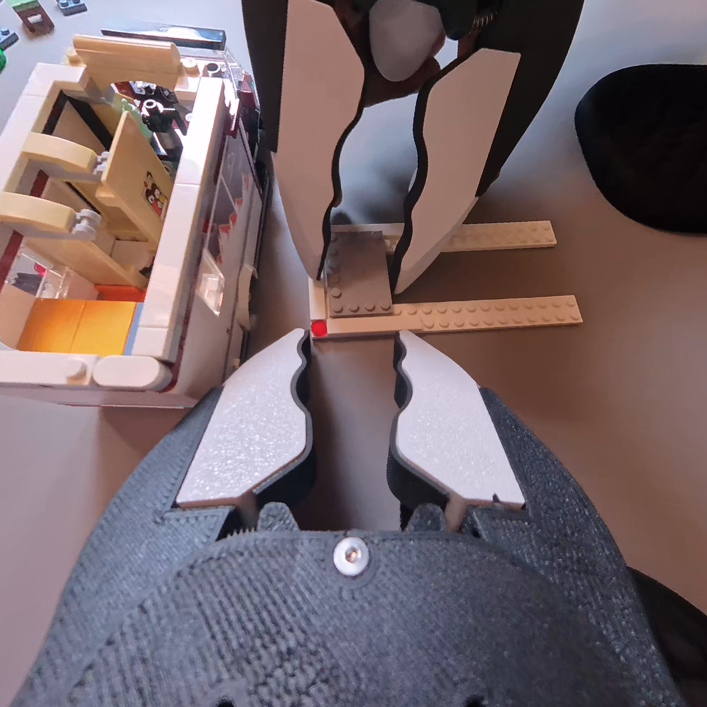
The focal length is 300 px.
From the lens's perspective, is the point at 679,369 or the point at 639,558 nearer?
the point at 639,558

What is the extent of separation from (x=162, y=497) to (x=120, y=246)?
0.121m

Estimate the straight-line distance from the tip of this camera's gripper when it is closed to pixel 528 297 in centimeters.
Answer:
10.3

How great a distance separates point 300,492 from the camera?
0.245 ft

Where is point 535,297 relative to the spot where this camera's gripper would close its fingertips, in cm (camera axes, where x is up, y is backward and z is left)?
(2.2, -2.2, -10.2)

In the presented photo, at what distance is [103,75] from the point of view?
0.351 ft

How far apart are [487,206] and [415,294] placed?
0.078 m

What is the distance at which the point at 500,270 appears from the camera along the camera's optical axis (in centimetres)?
17.0

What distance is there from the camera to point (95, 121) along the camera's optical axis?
0.122 m

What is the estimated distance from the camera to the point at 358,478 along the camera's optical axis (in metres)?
0.134

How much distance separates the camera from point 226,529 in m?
0.059

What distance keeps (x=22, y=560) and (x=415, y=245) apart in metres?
0.204

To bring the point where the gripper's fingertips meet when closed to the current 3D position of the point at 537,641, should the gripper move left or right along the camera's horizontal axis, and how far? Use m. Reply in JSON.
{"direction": "right", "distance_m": 0.026}

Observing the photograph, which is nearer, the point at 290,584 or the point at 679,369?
the point at 290,584

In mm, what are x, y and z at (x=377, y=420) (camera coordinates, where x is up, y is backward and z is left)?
(-32, -142, -12)

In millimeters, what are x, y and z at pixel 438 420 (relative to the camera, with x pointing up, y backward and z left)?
(-18, -81, -23)

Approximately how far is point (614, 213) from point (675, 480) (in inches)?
6.12

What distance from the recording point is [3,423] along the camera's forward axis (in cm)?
13.1

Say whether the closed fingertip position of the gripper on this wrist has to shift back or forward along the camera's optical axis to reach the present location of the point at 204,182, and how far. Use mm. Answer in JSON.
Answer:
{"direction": "back", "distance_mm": 48}

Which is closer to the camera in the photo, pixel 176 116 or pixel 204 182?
pixel 204 182

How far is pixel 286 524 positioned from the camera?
0.057 metres

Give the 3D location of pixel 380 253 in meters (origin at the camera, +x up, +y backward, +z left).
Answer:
(0.054, -0.160, -0.014)

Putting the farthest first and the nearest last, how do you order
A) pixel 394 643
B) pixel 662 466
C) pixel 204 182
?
pixel 662 466, pixel 204 182, pixel 394 643

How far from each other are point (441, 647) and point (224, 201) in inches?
5.34

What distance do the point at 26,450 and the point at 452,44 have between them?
0.365 meters

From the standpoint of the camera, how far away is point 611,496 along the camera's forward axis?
13.7cm

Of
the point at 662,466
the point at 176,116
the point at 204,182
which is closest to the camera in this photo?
the point at 204,182
